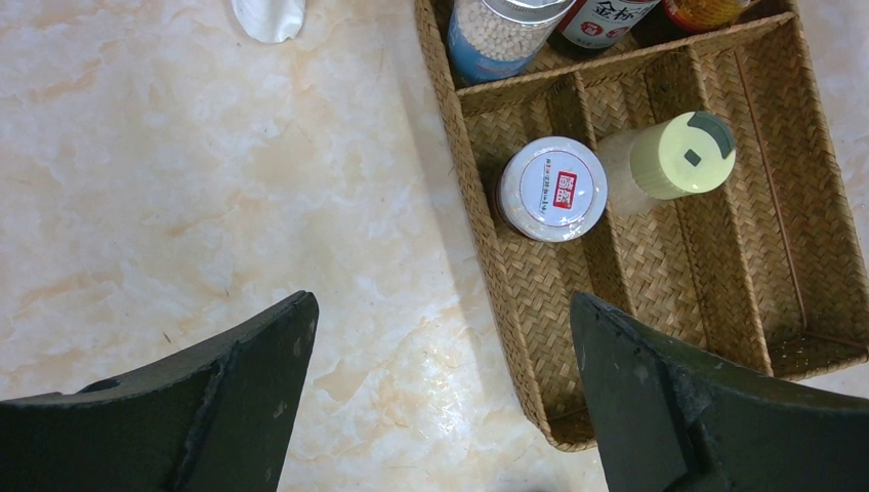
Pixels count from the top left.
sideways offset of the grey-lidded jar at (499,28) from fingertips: 29 millimeters to the right
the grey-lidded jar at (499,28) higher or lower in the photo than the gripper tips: Higher
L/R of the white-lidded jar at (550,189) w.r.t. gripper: Right
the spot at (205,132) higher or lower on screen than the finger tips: Higher
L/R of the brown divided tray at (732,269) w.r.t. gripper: Right
